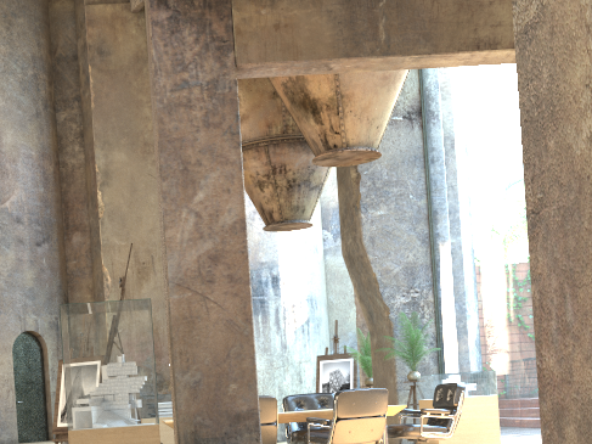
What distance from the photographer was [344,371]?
1744 centimetres

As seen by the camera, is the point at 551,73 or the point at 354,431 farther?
the point at 354,431

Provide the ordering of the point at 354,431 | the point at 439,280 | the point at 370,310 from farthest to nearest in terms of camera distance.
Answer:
the point at 439,280 → the point at 370,310 → the point at 354,431

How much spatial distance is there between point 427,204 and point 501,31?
6571mm

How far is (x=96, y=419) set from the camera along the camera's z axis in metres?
27.5

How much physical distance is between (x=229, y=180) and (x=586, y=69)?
6.91 m

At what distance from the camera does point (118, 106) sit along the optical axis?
49.7ft

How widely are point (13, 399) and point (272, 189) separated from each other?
24.4 ft

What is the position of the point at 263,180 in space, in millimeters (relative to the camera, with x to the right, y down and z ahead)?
(-534, -636, 17386)

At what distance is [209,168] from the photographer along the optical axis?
8.06m

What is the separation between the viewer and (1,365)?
68.1ft

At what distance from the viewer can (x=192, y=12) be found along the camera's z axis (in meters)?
8.25

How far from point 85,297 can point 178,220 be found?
1547 cm

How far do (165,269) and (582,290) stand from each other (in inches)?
271

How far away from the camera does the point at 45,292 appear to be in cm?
2191

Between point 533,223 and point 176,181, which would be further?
point 176,181

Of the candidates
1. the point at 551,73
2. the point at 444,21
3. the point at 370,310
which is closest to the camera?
the point at 551,73

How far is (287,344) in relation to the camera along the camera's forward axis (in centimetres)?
2180

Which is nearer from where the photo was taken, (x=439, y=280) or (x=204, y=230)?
(x=204, y=230)

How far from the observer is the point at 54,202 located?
2274cm

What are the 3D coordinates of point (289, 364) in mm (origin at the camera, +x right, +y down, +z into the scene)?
(-109, 2879, 21763)

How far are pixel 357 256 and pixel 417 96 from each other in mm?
2264

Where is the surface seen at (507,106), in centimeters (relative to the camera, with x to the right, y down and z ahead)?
(353, -188, 1920)
